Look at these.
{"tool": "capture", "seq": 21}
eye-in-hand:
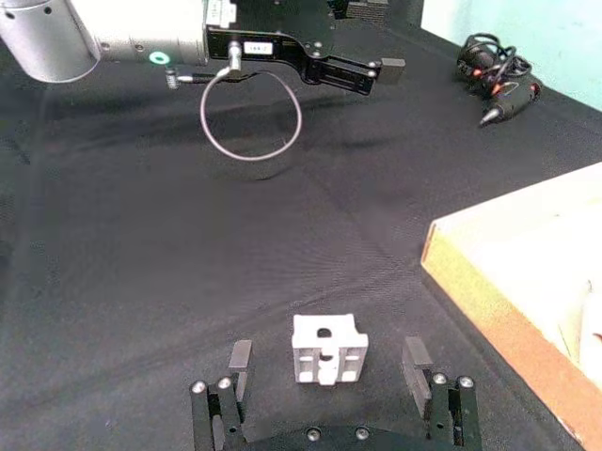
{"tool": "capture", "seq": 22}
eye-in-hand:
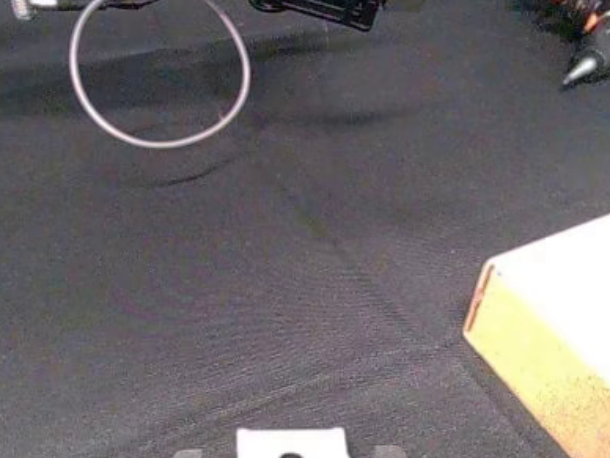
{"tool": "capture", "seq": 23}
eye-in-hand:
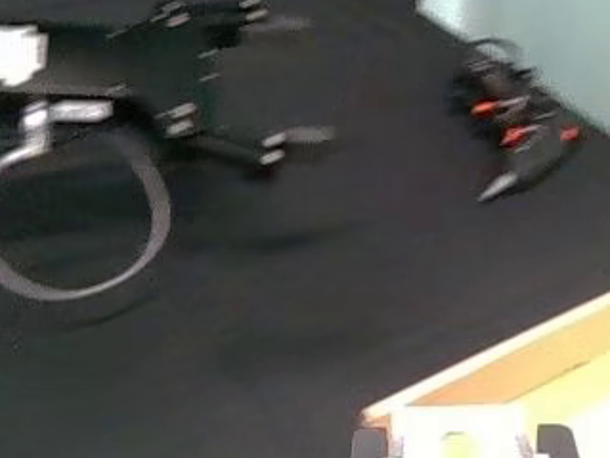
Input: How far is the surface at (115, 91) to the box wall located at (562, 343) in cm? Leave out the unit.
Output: 23.4
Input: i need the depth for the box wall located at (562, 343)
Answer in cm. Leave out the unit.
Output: 34.6
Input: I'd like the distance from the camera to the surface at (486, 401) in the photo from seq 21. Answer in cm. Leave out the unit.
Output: 19.2
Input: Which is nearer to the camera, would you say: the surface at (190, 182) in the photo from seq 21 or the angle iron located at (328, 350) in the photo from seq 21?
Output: angle iron located at (328, 350) in the photo from seq 21
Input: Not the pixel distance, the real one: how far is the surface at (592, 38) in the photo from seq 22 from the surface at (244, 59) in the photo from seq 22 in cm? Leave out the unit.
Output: 23.8
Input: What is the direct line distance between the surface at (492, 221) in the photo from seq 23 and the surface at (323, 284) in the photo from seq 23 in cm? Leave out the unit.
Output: 12.4
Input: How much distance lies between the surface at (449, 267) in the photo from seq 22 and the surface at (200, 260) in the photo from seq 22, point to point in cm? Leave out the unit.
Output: 10.8
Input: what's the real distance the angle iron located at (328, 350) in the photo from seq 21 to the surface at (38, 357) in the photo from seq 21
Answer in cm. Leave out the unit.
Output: 17.0
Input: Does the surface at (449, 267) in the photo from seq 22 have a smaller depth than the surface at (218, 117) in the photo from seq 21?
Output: Yep.
